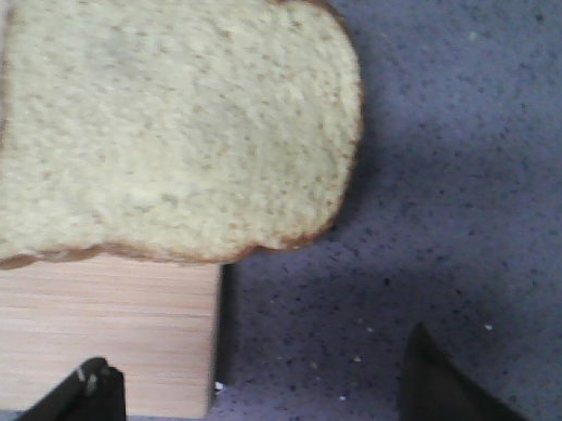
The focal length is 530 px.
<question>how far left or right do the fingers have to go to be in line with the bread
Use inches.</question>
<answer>1.3 inches left</answer>
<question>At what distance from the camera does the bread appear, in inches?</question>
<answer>8.5 inches</answer>
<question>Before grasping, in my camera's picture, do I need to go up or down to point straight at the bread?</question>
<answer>up</answer>
